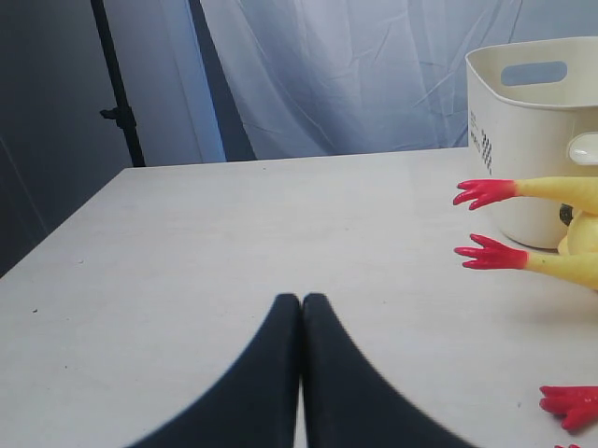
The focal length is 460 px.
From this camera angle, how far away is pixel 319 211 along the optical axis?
1.771 feet

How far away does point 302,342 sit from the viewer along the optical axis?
3.71 inches

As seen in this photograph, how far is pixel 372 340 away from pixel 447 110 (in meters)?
0.524

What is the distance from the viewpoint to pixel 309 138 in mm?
899

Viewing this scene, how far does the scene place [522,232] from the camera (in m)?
0.427

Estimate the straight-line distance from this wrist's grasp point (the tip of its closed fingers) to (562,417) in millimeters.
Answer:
254

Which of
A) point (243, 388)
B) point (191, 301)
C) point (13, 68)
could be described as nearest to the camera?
point (243, 388)

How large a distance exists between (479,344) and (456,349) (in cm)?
1.8

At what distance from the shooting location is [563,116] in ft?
1.166

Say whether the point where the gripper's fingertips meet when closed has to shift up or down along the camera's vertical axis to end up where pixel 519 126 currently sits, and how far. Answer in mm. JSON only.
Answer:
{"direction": "up", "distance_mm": 95}

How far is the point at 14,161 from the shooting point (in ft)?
3.443

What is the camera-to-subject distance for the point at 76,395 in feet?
1.149

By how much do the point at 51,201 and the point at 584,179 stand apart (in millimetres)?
1076

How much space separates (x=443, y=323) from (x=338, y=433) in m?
0.331

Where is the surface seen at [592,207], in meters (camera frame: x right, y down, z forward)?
(0.217, 0.003, 0.342)

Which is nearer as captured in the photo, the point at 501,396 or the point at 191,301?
the point at 501,396

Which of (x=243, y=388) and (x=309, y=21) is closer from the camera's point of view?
(x=243, y=388)

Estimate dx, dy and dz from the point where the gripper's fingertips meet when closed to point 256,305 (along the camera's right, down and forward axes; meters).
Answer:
(-0.038, 0.060, 0.291)

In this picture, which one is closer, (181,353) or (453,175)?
(181,353)

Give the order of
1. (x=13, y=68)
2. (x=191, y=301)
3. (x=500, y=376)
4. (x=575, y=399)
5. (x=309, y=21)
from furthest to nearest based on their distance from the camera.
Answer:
1. (x=13, y=68)
2. (x=309, y=21)
3. (x=191, y=301)
4. (x=500, y=376)
5. (x=575, y=399)

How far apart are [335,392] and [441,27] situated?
74.3 cm

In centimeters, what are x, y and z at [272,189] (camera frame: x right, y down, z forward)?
(-3.3, -1.8, 60.2)

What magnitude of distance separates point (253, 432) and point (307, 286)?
0.367 metres

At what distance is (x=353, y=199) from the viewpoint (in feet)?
1.816

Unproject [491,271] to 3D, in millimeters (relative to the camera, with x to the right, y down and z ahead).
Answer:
(173, 61, 413)

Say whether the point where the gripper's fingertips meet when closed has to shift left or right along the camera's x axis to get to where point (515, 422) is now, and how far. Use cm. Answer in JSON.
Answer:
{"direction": "right", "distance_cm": 13.4}

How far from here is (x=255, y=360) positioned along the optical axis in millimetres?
83
